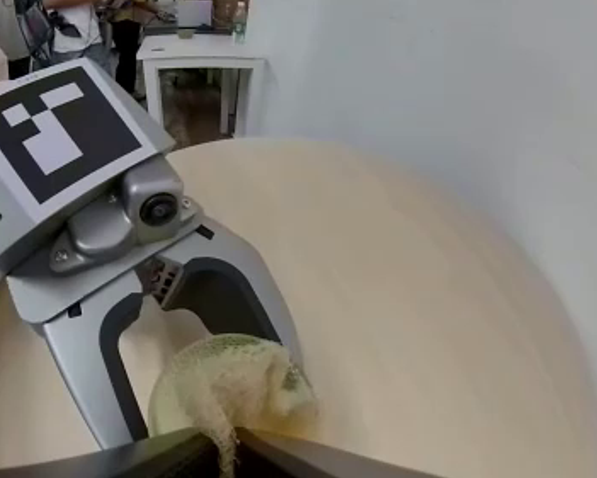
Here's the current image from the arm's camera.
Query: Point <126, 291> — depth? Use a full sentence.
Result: Measured from the camera, point <126, 291> is 8.5 cm away.
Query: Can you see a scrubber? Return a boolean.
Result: true
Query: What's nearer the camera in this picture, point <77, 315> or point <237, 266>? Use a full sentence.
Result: Of point <77, 315> and point <237, 266>, nearest the camera position is point <77, 315>.
